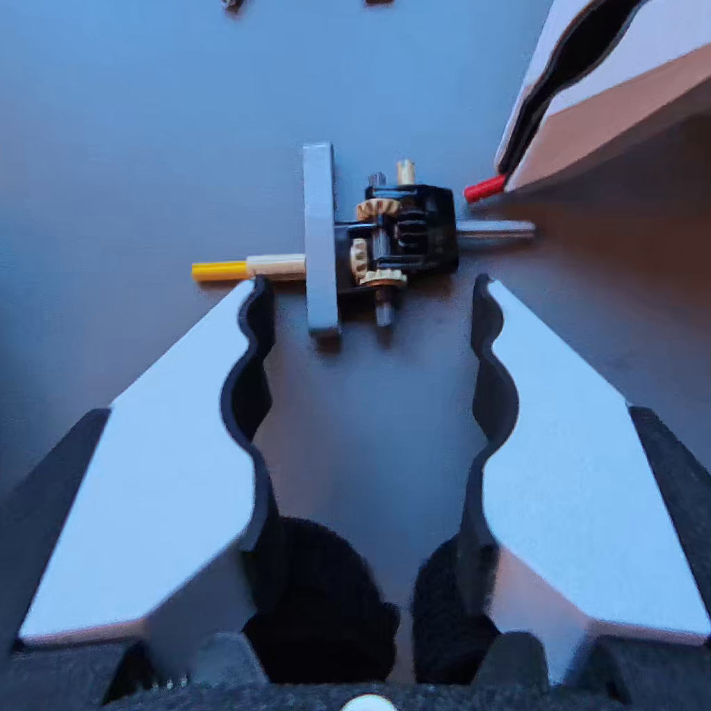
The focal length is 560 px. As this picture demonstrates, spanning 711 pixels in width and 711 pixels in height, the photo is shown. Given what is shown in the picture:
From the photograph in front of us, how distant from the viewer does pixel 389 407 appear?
15.1 cm

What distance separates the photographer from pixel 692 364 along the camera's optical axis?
15.2cm

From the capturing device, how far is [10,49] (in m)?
0.167

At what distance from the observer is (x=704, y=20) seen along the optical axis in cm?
10.5

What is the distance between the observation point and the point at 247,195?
0.160 metres

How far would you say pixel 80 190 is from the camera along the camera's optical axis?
161 mm

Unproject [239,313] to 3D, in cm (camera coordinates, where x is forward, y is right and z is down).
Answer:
(11.7, -2.4, -0.9)

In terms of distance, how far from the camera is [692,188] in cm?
15.9

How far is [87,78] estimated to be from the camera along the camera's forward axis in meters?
0.166

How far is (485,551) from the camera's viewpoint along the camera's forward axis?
71mm
